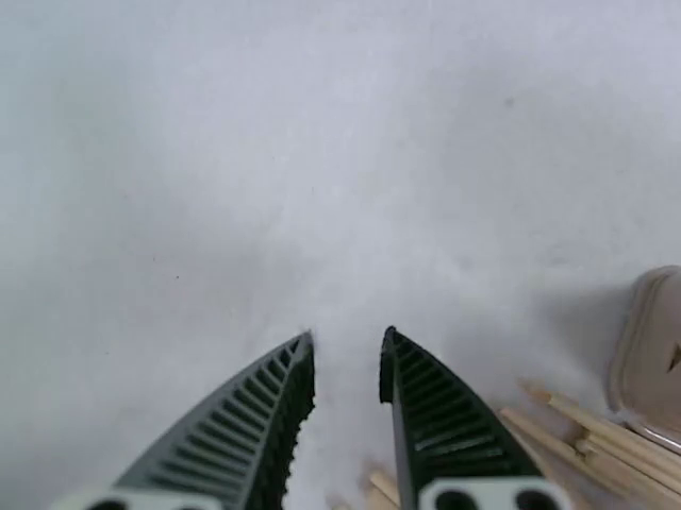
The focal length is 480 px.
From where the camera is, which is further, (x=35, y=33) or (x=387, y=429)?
(x=35, y=33)

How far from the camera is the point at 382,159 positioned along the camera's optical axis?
21.6 cm

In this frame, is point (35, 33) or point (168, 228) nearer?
point (168, 228)

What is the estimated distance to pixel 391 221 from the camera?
20.8cm

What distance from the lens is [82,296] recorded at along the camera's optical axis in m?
0.196

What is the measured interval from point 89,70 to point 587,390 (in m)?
0.258

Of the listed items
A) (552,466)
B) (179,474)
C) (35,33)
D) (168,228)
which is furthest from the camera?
(35,33)

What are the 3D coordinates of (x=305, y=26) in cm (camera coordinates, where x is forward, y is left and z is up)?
(23.4, 1.7, 11.1)

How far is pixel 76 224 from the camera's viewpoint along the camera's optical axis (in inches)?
8.05

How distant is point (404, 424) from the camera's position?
91 mm

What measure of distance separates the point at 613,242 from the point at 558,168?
4.0 cm

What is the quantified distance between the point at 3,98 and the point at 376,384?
21.1cm

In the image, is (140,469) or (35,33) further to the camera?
(35,33)

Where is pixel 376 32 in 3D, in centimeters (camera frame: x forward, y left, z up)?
(23.4, -1.7, 10.8)

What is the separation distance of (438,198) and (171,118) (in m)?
0.126

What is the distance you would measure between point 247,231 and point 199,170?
0.118ft

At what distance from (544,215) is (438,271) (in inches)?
2.13

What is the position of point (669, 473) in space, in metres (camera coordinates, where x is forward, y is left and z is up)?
(0.177, -0.122, -0.081)

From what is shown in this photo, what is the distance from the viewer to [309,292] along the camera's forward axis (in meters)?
0.199

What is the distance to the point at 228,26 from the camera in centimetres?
23.3

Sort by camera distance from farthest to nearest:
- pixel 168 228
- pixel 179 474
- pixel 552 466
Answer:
pixel 168 228 → pixel 552 466 → pixel 179 474

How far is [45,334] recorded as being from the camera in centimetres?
19.2

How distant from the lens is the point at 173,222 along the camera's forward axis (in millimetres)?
206
